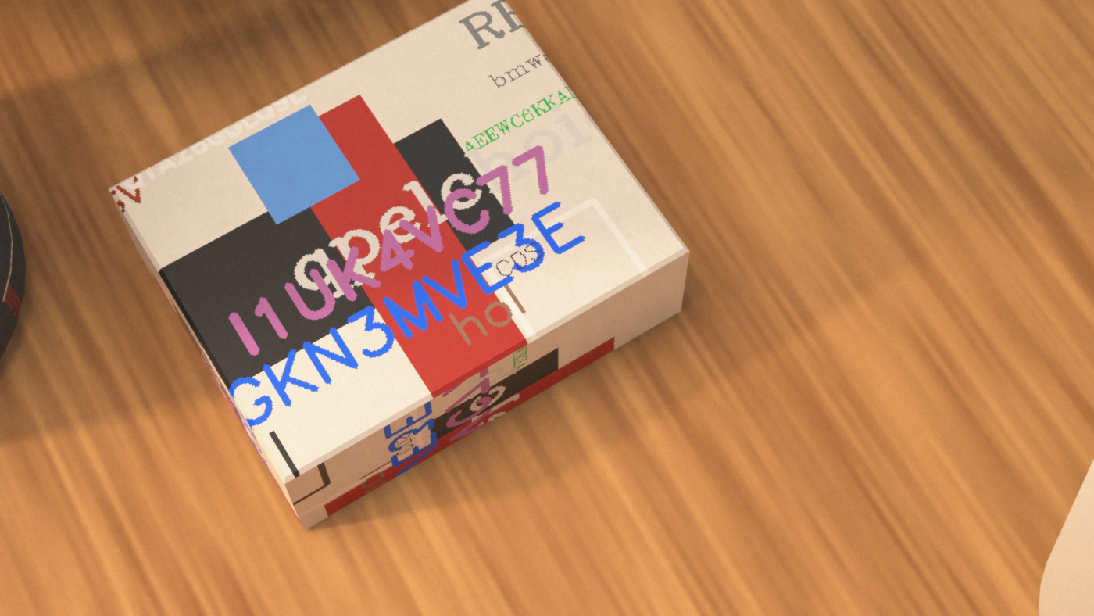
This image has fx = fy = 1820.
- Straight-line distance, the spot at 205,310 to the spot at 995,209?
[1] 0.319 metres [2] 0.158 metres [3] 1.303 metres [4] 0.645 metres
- [2] 0.158 metres
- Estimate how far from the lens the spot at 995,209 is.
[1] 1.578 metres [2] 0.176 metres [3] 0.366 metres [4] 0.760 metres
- [3] 0.366 metres
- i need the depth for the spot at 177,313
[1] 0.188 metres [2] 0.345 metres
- [2] 0.345 metres
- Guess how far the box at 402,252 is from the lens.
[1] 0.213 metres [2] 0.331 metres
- [2] 0.331 metres
